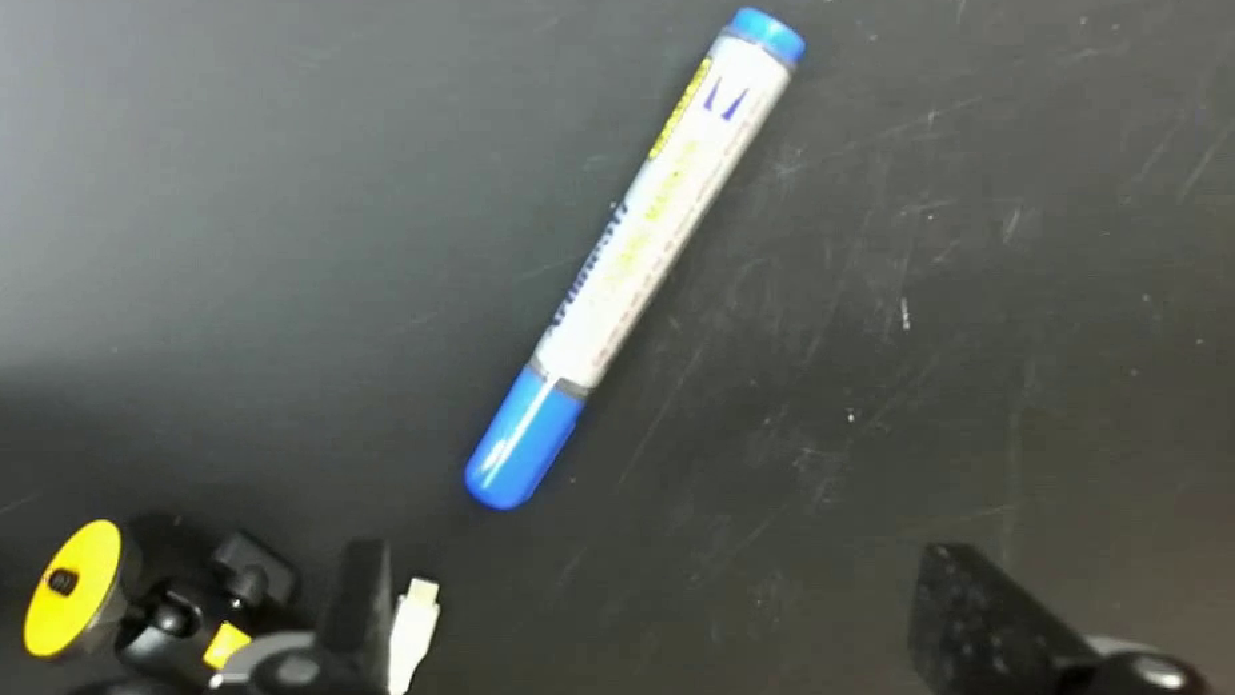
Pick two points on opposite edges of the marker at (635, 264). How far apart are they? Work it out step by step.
Actual span: about 1.9 cm
Edge pixels: (597, 241), (663, 281)
Apparent span = sqrt((663 - 597)^2 + (281 - 241)^2) = 77 px
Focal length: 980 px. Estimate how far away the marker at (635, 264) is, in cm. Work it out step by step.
Distance = focal length * actual span / apparent span = 980 * 1.9 / 77 = 24.2 cm
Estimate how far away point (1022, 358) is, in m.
0.268
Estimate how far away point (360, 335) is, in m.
0.251
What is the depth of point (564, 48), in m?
0.227
